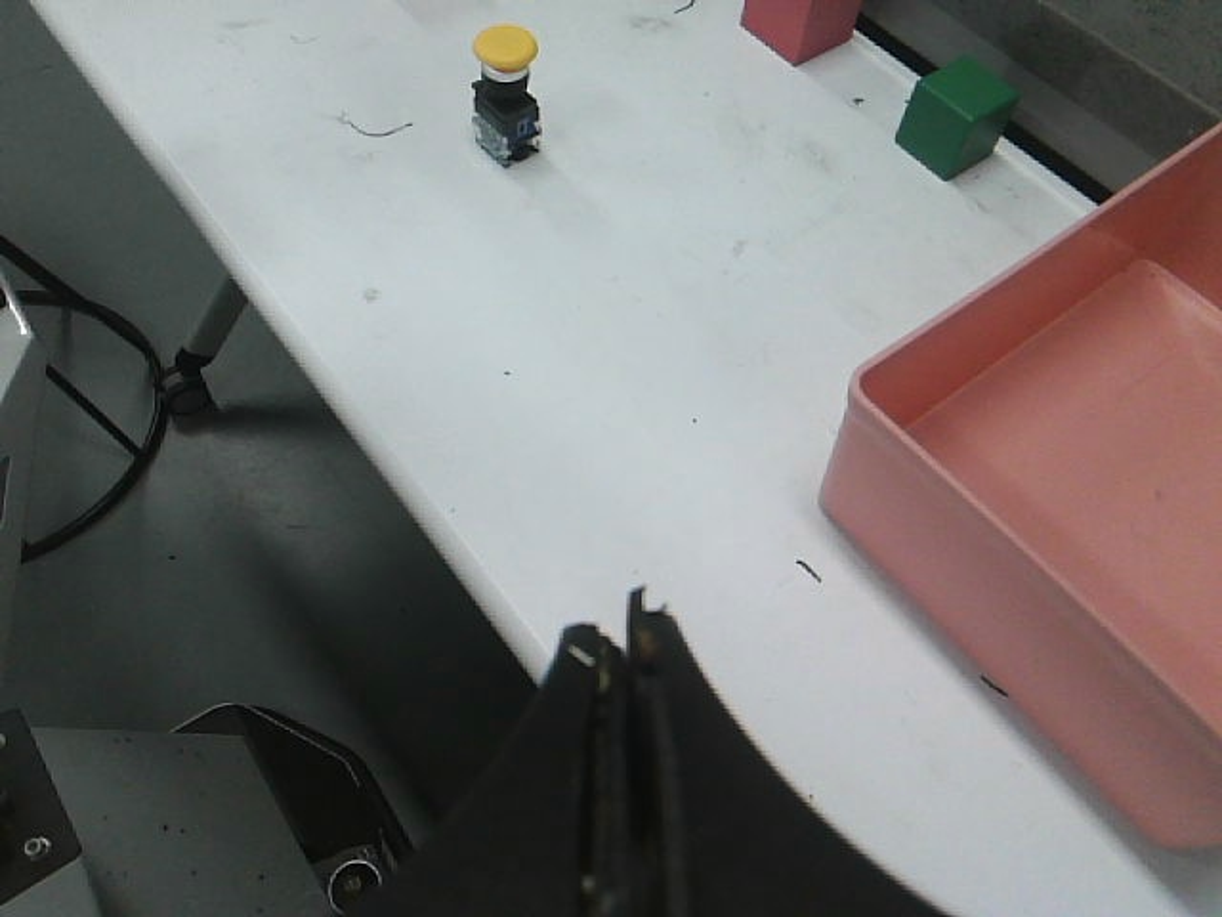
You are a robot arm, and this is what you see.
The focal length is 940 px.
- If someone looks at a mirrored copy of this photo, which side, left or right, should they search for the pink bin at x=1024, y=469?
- left
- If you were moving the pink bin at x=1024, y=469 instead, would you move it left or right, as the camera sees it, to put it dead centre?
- left
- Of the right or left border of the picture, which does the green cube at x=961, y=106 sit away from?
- left
